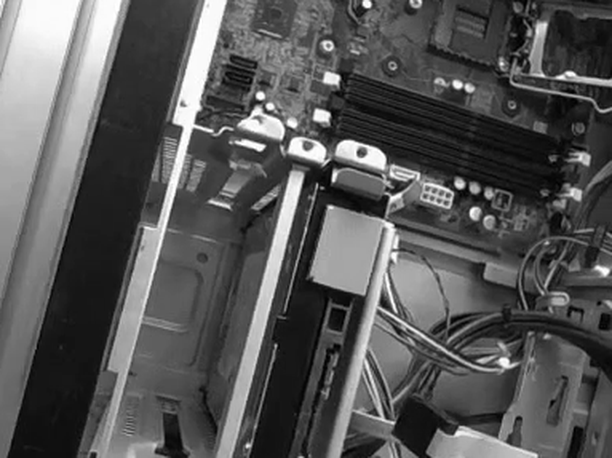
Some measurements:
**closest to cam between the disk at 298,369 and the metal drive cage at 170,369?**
disk

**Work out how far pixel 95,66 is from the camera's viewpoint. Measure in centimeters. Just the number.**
35.2

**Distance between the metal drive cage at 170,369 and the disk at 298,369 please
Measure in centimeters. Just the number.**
15.5

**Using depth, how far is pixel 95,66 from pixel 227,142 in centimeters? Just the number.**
17.4

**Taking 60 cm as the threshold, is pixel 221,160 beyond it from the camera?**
no

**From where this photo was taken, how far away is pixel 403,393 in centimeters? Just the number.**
31.4

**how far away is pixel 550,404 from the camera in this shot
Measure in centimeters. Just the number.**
33.1

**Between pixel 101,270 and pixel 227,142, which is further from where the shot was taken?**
pixel 227,142

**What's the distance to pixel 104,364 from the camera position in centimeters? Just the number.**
17.8

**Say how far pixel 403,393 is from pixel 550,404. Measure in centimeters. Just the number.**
8.0

